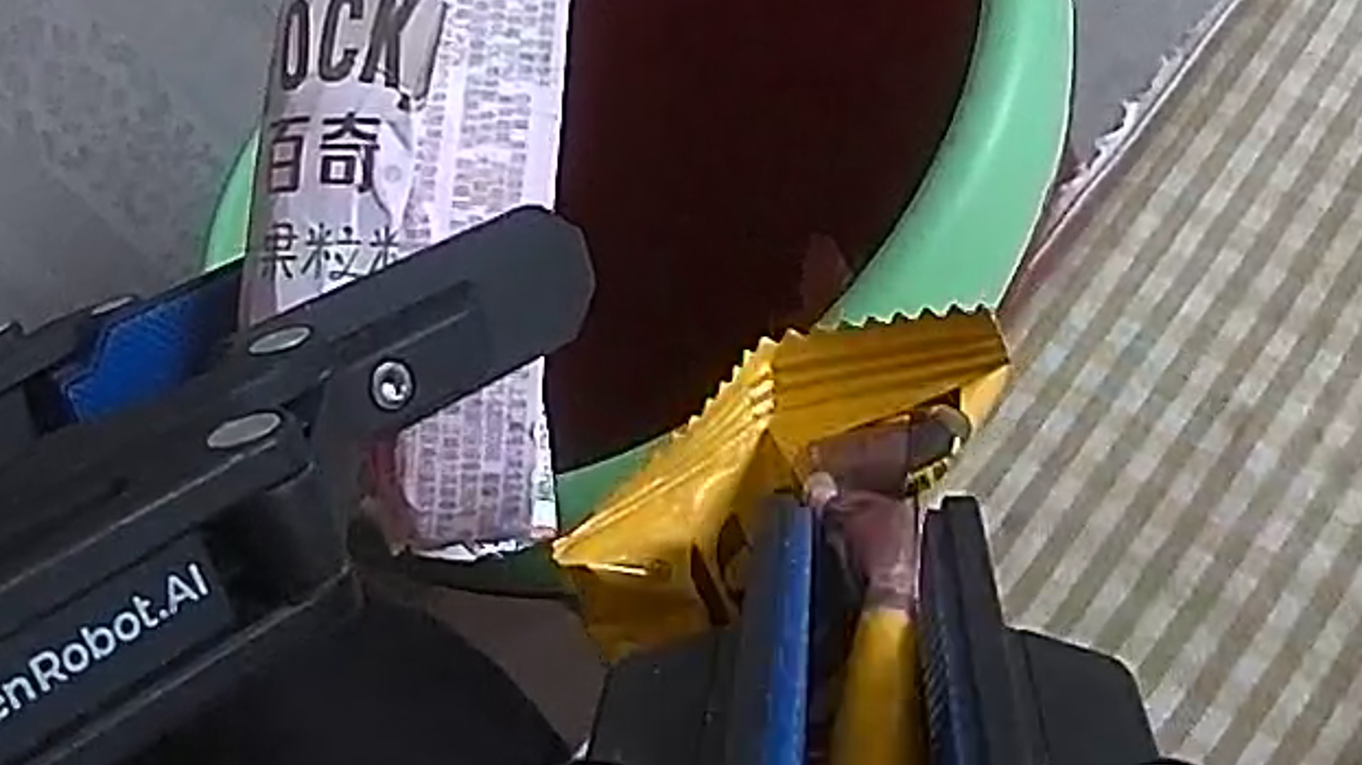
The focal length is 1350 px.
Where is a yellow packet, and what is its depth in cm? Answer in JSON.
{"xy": [654, 560], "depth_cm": 11.9}
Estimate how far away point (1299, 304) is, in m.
0.261
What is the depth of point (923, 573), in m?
0.107
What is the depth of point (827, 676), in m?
0.103
